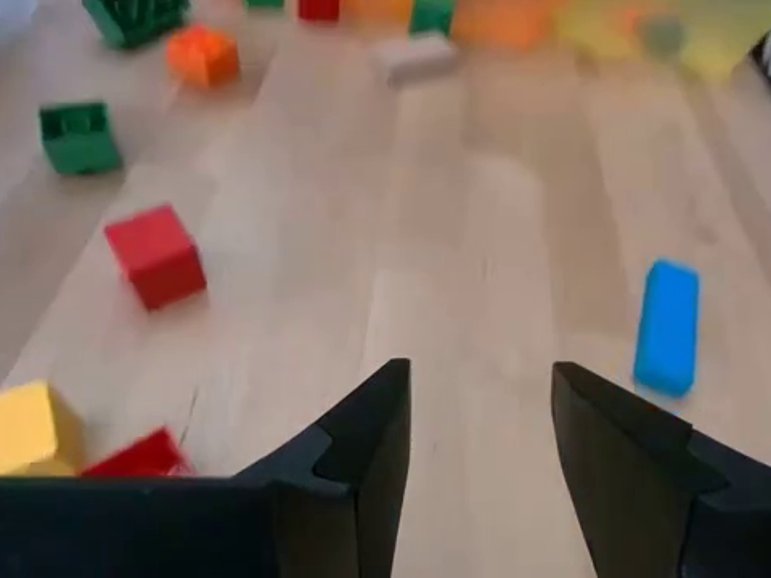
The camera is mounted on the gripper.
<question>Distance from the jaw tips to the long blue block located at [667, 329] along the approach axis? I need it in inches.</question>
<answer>5.5 inches along the approach axis.</answer>
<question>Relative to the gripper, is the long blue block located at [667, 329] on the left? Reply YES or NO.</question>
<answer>NO.</answer>
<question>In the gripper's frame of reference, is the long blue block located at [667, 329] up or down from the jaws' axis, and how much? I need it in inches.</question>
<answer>The up/down offset of the long blue block located at [667, 329] from the tool axis, in the end effector's frame, is 1.9 inches down.</answer>
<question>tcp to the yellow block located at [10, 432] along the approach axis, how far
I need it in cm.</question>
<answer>The yellow block located at [10, 432] is 4.5 centimeters ahead.</answer>
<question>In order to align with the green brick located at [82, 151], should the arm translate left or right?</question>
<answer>Left, as far as I can tell.</answer>
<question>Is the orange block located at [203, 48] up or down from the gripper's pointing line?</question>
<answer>In the end effector's frame, pointing straight at the orange block located at [203, 48] requires the gripper to move up.</answer>
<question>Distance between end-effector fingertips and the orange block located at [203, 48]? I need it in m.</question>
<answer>Around 0.316 meters, I'd say.</answer>
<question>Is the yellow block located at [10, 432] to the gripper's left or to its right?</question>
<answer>Left.</answer>
